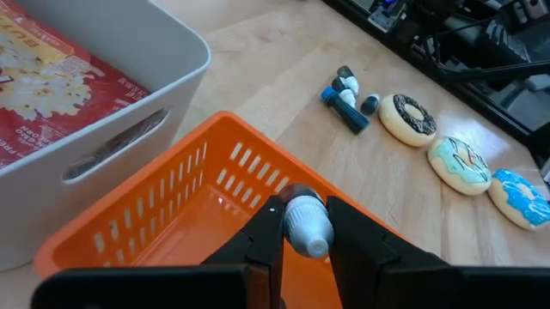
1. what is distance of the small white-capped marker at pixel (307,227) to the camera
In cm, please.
8.3 cm.
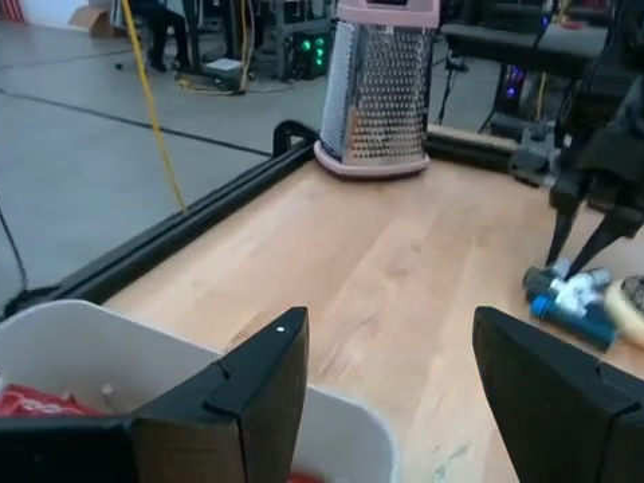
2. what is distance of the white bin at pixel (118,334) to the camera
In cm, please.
22.9 cm.
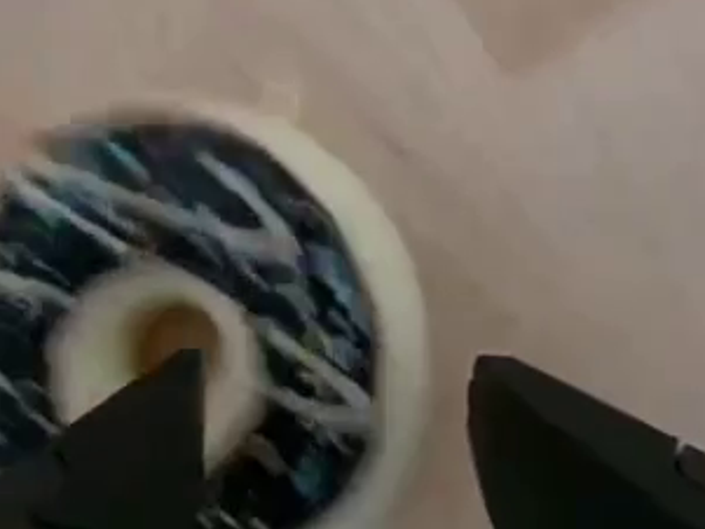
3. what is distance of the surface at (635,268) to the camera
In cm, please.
13.8 cm.
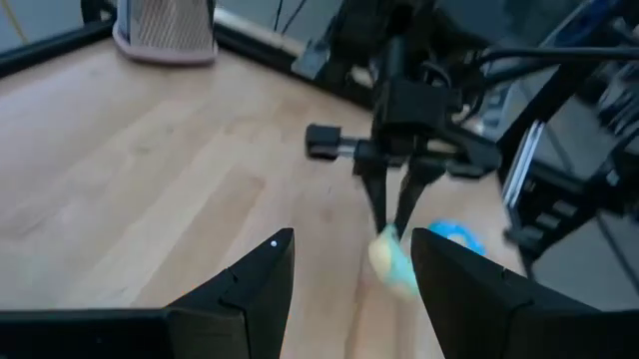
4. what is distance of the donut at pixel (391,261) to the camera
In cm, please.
28.8 cm.
